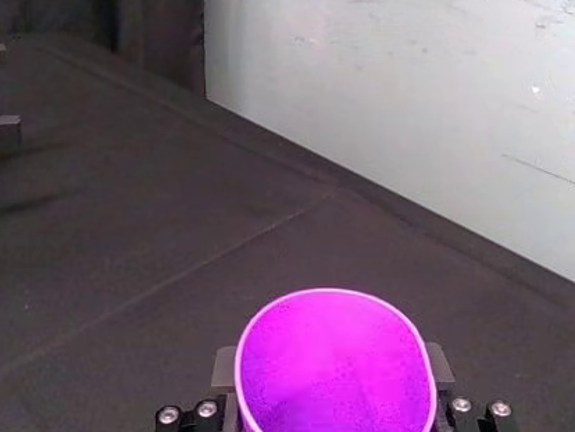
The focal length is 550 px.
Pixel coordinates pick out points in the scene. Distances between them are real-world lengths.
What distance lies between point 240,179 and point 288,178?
0.142 feet

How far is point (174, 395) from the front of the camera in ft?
0.969

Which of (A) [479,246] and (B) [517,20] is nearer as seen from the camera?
(A) [479,246]

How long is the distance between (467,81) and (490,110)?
48mm

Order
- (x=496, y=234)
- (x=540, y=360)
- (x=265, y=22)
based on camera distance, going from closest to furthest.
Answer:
(x=540, y=360) < (x=496, y=234) < (x=265, y=22)

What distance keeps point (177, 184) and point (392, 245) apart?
0.633ft

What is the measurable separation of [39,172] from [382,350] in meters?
0.400

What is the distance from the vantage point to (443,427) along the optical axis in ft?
0.500

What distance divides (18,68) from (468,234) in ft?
1.885

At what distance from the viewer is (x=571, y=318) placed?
0.366 metres

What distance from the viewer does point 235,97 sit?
1.045m

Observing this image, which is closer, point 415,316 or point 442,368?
point 442,368

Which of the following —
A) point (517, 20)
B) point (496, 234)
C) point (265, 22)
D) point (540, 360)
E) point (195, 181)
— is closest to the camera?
point (540, 360)

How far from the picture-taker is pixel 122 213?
1.434 feet

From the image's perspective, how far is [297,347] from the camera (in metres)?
0.182

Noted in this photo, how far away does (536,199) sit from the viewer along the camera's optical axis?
67.1 centimetres

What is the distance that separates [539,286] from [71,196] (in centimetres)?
37.3

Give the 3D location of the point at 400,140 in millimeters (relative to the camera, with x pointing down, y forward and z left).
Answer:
(-109, 795, -164)

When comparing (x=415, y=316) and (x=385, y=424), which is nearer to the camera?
(x=385, y=424)

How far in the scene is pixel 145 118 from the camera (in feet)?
1.936

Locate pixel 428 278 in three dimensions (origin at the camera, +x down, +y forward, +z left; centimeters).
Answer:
(4.5, 39.3, -10.2)

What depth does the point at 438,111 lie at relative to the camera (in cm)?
73.4

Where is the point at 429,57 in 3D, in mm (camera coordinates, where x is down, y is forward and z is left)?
(-207, 717, -186)
